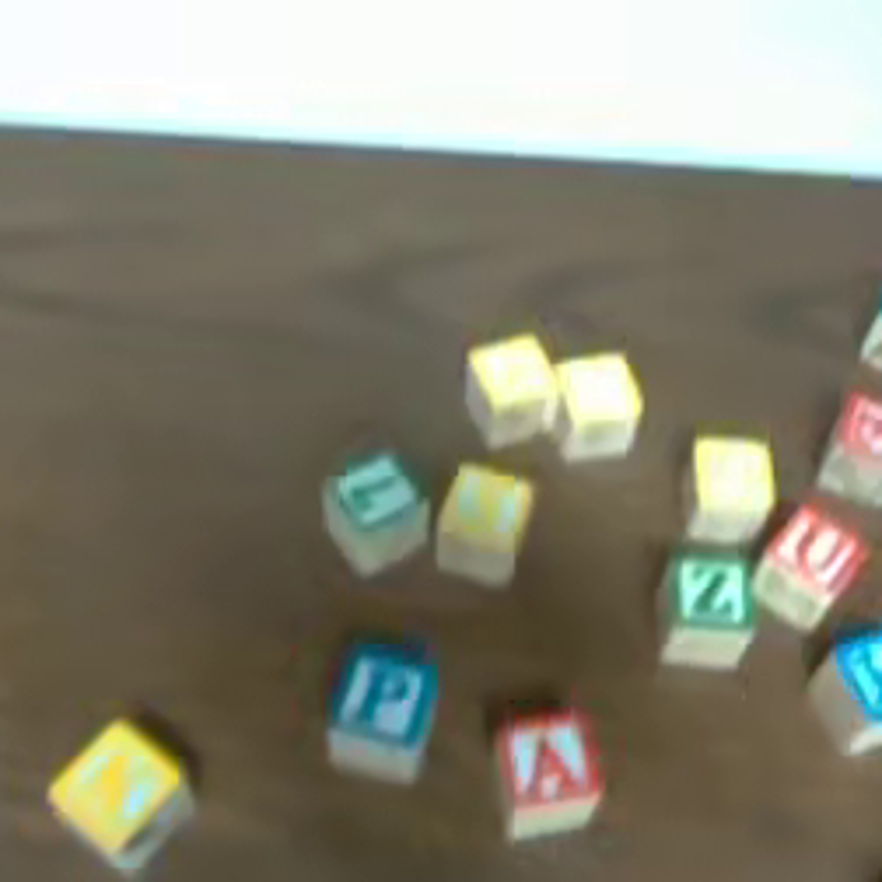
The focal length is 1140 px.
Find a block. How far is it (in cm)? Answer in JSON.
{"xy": [544, 764], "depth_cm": 36.9}
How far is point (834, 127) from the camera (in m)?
0.60
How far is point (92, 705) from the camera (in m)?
0.40
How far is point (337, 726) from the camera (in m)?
0.37
